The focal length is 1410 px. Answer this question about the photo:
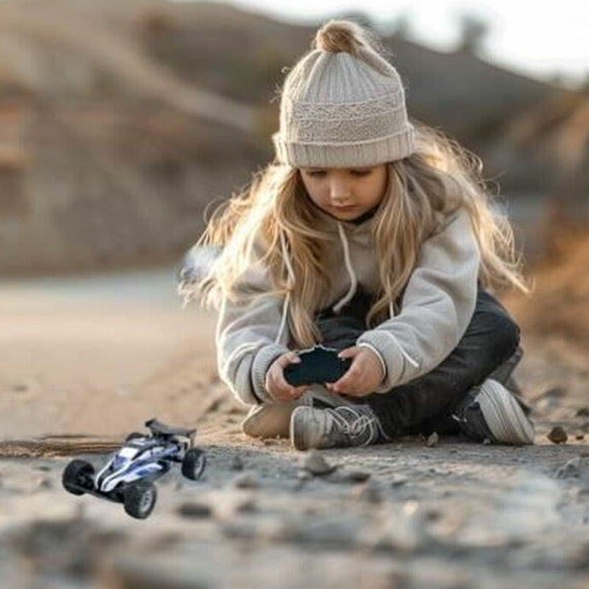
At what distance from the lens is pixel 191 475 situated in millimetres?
3007

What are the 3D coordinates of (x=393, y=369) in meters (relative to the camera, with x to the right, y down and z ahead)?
(0.25, 0.19, 3.53)

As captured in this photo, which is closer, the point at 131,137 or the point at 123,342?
the point at 123,342

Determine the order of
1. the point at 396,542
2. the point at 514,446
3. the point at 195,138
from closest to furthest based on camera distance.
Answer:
the point at 396,542, the point at 514,446, the point at 195,138

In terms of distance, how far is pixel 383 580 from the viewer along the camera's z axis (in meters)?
2.02

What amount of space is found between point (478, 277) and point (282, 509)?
162cm

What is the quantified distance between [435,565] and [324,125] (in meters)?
1.89

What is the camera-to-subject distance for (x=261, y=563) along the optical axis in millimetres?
2101

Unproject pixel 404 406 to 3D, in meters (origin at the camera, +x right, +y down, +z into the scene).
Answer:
(0.29, 0.29, 3.72)

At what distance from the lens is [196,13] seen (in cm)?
3428

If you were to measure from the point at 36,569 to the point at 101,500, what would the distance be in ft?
2.36

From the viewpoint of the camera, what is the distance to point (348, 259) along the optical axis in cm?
386

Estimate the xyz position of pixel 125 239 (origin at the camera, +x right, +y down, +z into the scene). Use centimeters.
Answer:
(-222, -72, 1853)

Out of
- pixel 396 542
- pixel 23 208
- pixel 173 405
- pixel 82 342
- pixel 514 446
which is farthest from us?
pixel 23 208

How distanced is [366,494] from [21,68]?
69.3 ft

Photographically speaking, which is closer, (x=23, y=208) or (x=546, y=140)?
(x=23, y=208)

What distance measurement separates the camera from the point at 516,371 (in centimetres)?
600

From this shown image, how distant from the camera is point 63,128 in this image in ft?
63.7

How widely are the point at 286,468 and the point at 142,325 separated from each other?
539 centimetres

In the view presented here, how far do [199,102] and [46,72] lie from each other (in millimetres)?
3166

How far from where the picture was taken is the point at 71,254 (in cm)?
1753

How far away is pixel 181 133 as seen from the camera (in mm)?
21726
